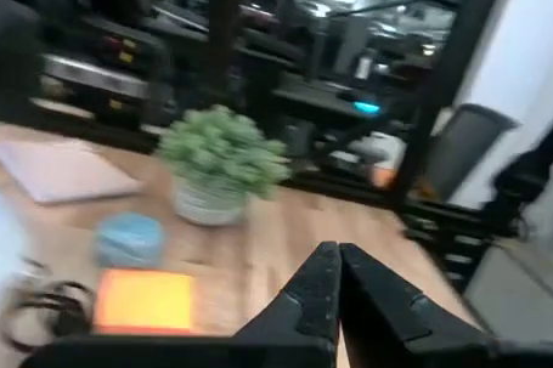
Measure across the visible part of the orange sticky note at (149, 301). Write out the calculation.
Real size ≈ 7.8 cm
Edges: (98, 300), (192, 303)
Size in the image = √((192 − 98)² + (303 − 300)²) = 94 px
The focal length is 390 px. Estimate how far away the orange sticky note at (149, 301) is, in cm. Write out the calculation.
Distance from the camera = focal length × real size / size in the image = 390 × 7.8 / 94 = 32.4 cm
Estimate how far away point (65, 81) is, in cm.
20.4
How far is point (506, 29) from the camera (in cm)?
244.1
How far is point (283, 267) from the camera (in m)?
0.466
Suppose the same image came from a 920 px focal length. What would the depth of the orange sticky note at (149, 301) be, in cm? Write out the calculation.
Distance from the camera = focal length × real size / size in the image = 920 × 7.8 / 94 = 76.3 cm
